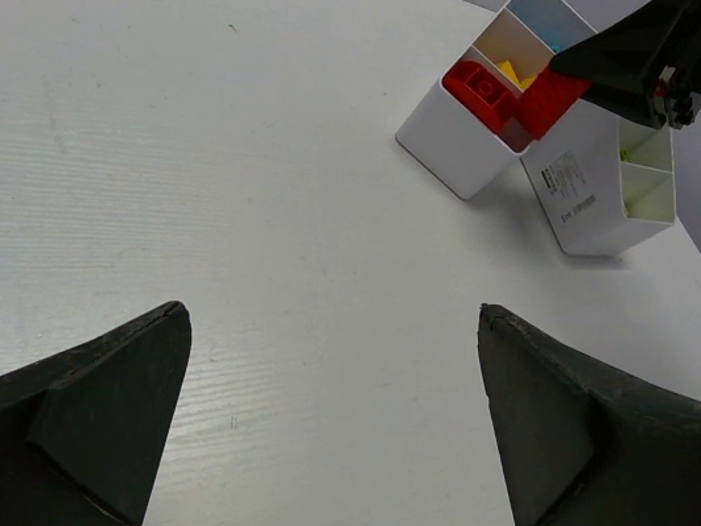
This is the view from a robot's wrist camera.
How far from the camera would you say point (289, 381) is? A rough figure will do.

311 millimetres

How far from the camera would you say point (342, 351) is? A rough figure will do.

339 millimetres

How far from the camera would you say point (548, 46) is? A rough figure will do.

452 millimetres

